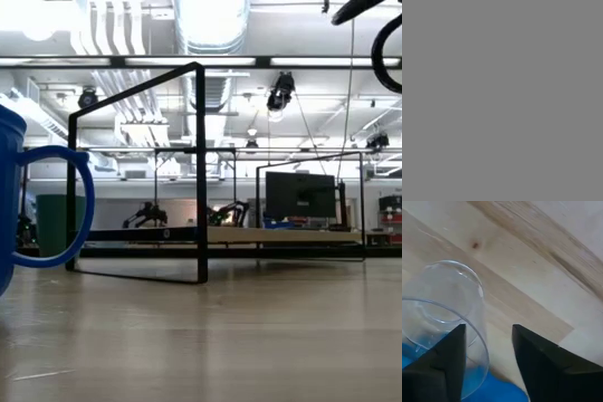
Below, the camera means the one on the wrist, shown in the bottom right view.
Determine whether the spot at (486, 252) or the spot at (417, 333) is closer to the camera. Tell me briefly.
That would be the spot at (486, 252).
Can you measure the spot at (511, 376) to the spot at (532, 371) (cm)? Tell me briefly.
About 13.6 centimetres apart.
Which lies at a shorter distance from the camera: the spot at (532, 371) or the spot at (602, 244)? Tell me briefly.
The spot at (532, 371) is nearer the lens.
